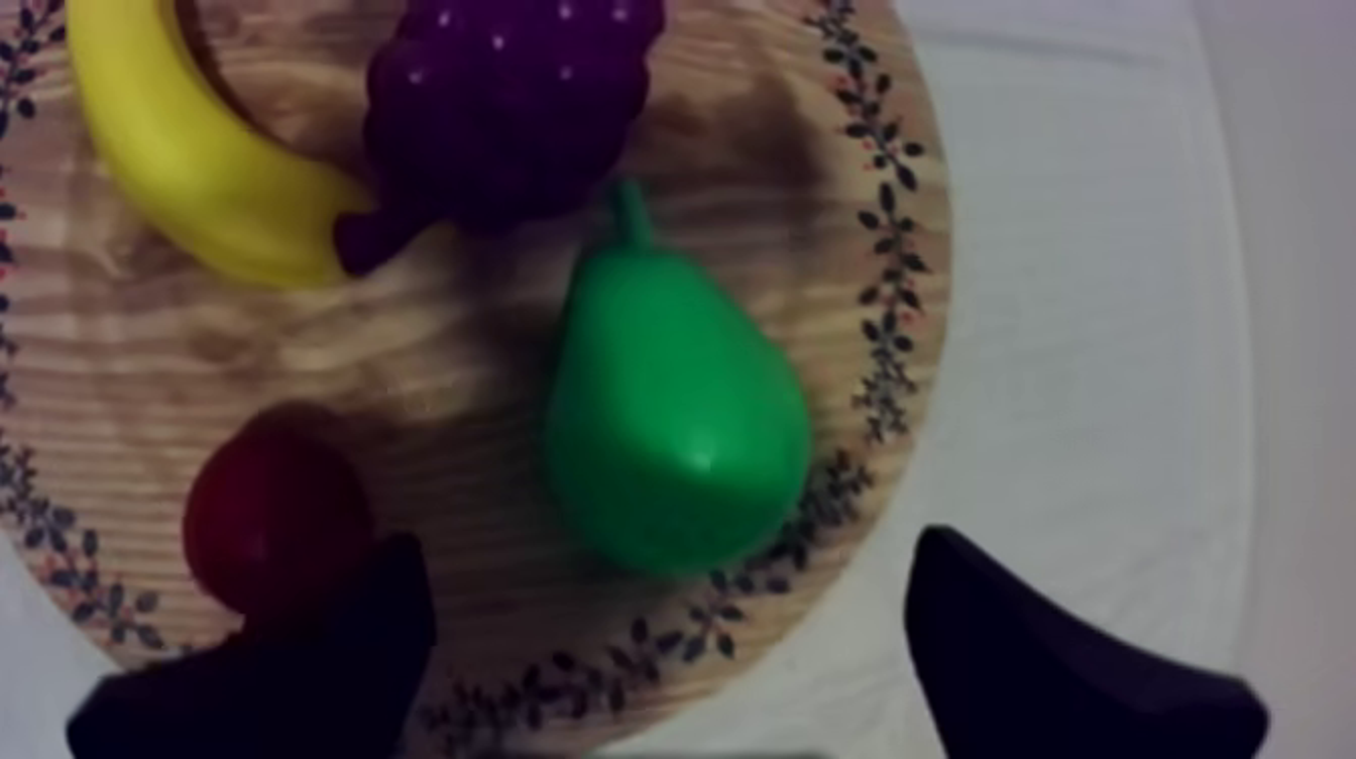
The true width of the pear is 70 mm.
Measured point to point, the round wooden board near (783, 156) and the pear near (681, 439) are 99 mm apart.
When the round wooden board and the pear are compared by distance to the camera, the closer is the pear.
